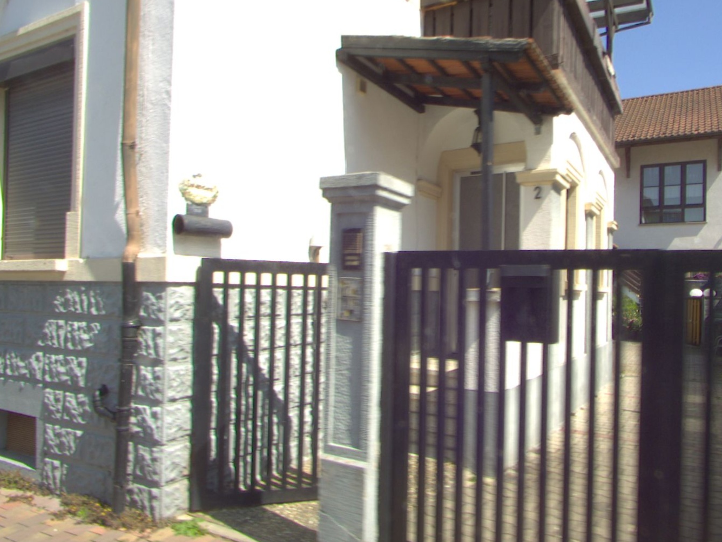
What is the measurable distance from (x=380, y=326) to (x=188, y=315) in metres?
1.44

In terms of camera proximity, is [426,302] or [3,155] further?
[3,155]

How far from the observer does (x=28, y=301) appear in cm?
412

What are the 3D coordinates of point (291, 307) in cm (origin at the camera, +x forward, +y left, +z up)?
(422, 53, -27)

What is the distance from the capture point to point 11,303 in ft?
14.0

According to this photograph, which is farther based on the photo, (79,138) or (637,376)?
(637,376)

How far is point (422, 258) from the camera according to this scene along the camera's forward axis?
99.1 inches

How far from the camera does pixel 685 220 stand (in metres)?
18.6

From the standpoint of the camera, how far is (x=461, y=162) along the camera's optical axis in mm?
6297

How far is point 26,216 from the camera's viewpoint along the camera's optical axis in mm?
4478

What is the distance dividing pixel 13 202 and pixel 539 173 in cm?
466

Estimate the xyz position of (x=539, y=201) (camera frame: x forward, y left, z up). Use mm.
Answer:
(5324, -1847, 685)

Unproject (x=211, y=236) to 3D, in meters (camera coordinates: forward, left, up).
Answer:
(3.49, 0.94, 0.21)

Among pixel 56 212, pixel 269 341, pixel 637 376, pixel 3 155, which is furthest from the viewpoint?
pixel 637 376

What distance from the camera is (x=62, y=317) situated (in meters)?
3.88

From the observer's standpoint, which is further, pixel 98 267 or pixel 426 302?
pixel 98 267

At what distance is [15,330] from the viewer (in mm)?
4160

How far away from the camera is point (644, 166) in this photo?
1942cm

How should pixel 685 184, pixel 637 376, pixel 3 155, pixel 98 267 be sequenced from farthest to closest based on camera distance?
pixel 685 184, pixel 637 376, pixel 3 155, pixel 98 267

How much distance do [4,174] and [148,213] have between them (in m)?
2.06

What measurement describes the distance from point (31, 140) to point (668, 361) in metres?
12.9

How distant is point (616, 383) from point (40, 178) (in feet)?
28.0

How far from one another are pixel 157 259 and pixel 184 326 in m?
0.42
